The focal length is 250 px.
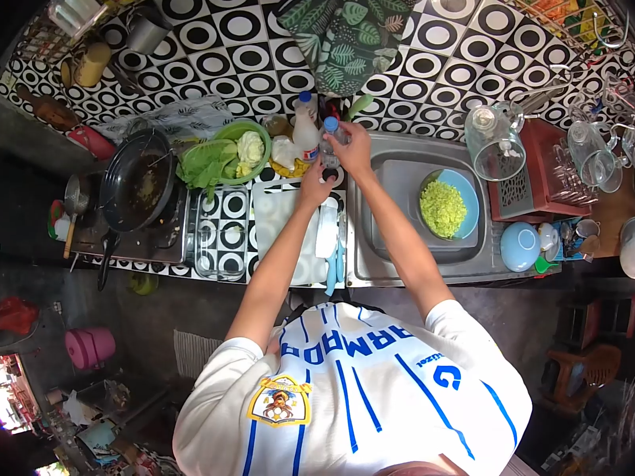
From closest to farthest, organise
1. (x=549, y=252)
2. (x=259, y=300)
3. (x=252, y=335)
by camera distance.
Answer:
(x=252, y=335), (x=259, y=300), (x=549, y=252)

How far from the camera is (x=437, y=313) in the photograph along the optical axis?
13.02 inches

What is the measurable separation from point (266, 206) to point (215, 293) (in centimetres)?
115.2

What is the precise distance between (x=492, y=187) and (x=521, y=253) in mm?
269

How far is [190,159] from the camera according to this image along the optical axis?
56.6 centimetres

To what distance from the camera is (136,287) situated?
4.272 feet

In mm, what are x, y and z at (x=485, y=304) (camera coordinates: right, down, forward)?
(1294, 532, 1515)

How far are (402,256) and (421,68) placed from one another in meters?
0.444

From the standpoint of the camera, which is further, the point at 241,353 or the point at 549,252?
the point at 549,252

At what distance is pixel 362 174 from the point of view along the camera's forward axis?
493 mm

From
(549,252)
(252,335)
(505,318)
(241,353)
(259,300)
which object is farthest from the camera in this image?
(505,318)

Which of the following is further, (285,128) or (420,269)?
(285,128)

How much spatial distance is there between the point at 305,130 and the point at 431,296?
467 mm

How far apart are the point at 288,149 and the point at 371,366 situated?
0.565 meters

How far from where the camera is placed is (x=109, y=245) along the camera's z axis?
504 millimetres

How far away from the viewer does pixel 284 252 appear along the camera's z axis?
18.93 inches

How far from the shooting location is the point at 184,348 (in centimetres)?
146.5

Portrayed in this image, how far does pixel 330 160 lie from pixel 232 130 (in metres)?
0.329

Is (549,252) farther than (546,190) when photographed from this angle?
Yes

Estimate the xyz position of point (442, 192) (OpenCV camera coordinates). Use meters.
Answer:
(0.367, -0.132, 0.645)

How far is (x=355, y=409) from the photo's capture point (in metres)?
0.206

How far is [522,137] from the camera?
48.4 centimetres

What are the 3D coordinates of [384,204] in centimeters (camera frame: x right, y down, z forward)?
(13.1, -6.6, 46.5)
